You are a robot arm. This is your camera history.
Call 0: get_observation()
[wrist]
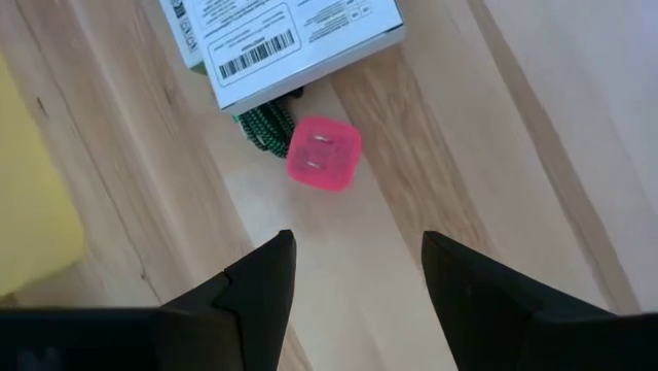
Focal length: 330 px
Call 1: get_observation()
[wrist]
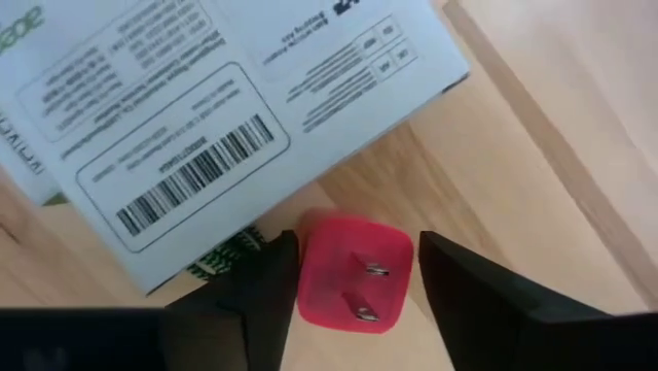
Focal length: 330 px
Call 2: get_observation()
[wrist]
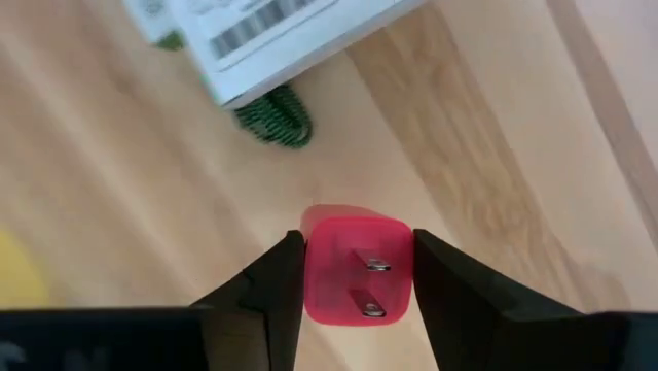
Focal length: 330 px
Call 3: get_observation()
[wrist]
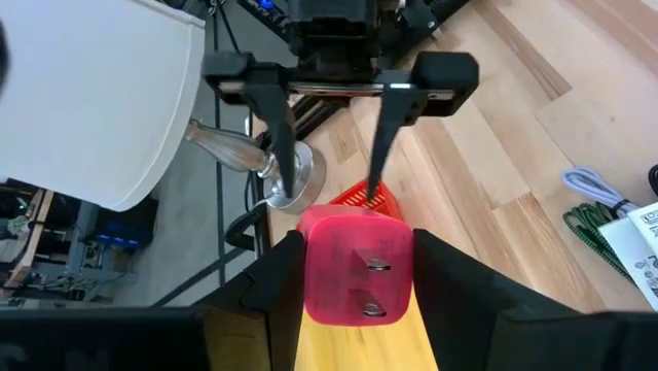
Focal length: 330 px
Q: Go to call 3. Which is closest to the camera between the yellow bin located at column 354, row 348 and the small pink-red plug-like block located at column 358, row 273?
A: the small pink-red plug-like block
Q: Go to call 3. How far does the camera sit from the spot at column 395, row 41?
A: 50.9 cm from the camera.
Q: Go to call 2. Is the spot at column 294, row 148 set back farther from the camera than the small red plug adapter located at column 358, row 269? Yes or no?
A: Yes.
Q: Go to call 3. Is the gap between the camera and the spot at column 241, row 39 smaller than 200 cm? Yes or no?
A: No.
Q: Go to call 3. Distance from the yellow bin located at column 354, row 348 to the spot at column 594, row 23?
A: That's roughly 46.5 cm.
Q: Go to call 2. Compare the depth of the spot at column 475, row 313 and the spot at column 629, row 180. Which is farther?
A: It would be the spot at column 629, row 180.
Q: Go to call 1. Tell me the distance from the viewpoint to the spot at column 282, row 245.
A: Depth: 9.3 cm.
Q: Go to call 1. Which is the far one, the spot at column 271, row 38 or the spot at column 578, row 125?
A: The spot at column 578, row 125 is more distant.
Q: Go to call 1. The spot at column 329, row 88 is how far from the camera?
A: Roughly 6.5 cm.
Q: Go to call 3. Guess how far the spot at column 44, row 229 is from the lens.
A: Maybe 278.6 cm.
